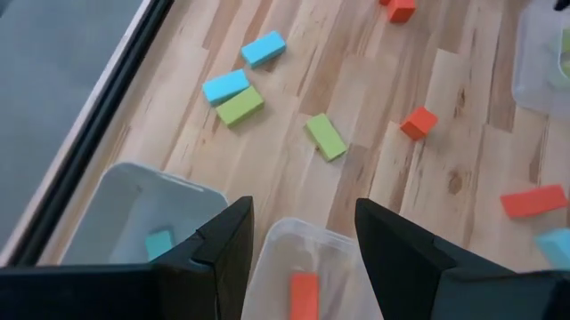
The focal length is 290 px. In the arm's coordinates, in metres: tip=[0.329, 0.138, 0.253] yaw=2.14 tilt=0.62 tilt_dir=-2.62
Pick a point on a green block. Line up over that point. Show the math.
Green block: at (325, 136)
Spot straight below the gripper: (289, 234)
Gap right in the picture ~ 0.049 m
Gap up in the picture ~ 0.128 m
Picture right, in the arm's axes = (cos(yaw), sin(yaw)) = (cos(2.14), sin(2.14)) = (-0.539, 0.842)
Picture up, in the arm's axes = (-sin(yaw), cos(yaw)) = (-0.842, -0.539)
Move = gap right * picture right + gap up * picture up = 0.049 * (-0.539, 0.842) + 0.128 * (-0.842, -0.539) = (-0.134, -0.028) m
New position = tip + move = (0.329, 0.138) + (-0.134, -0.028) = (0.195, 0.110) m
Distance to move = sqrt((-0.134)**2 + (-0.028)**2) = 0.137 m
Lined up before moving (within 0.02 m)? 0.137 >= 0.02, so no
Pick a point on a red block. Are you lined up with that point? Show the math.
Red block: at (529, 204)
Spot straight below the gripper: (289, 234)
Gap right in the picture ~ 0.304 m
Gap up in the picture ~ 0.035 m
Picture right, in the arm's axes = (cos(yaw), sin(yaw)) = (cos(2.14), sin(2.14)) = (-0.539, 0.842)
Picture up, in the arm's axes = (-sin(yaw), cos(yaw)) = (-0.842, -0.539)
Move = gap right * picture right + gap up * picture up = 0.304 * (-0.539, 0.842) + 0.035 * (-0.842, -0.539) = (-0.193, 0.237) m
New position = tip + move = (0.329, 0.138) + (-0.193, 0.237) = (0.136, 0.375) m
Distance to move = sqrt((-0.193)**2 + 0.237**2) = 0.306 m
Lined up (within 0.02 m)? 0.306 >= 0.02, so no
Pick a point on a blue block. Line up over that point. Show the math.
Blue block: at (265, 48)
Spot straight below the gripper: (289, 234)
Gap right in the picture ~ -0.034 m
Gap up in the picture ~ 0.259 m
Picture right, in the arm's axes = (cos(yaw), sin(yaw)) = (cos(2.14), sin(2.14)) = (-0.539, 0.842)
Picture up, in the arm's axes = (-sin(yaw), cos(yaw)) = (-0.842, -0.539)
Move = gap right * picture right + gap up * picture up = -0.034 * (-0.539, 0.842) + 0.259 * (-0.842, -0.539) = (-0.200, -0.168) m
New position = tip + move = (0.329, 0.138) + (-0.200, -0.168) = (0.129, -0.030) m
Distance to move = sqrt((-0.200)**2 + (-0.168)**2) = 0.261 m
Lined up before moving (within 0.02 m)? 0.261 >= 0.02, so no
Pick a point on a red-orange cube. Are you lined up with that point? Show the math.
Red-orange cube: at (420, 121)
Spot straight below the gripper: (289, 234)
Gap right in the picture ~ 0.174 m
Gap up in the picture ~ 0.144 m
Picture right, in the arm's axes = (cos(yaw), sin(yaw)) = (cos(2.14), sin(2.14)) = (-0.539, 0.842)
Picture up, in the arm's axes = (-sin(yaw), cos(yaw)) = (-0.842, -0.539)
Move = gap right * picture right + gap up * picture up = 0.174 * (-0.539, 0.842) + 0.144 * (-0.842, -0.539) = (-0.215, 0.069) m
New position = tip + move = (0.329, 0.138) + (-0.215, 0.069) = (0.114, 0.207) m
Distance to move = sqrt((-0.215)**2 + 0.069**2) = 0.226 m
Lined up (within 0.02 m)? 0.226 >= 0.02, so no
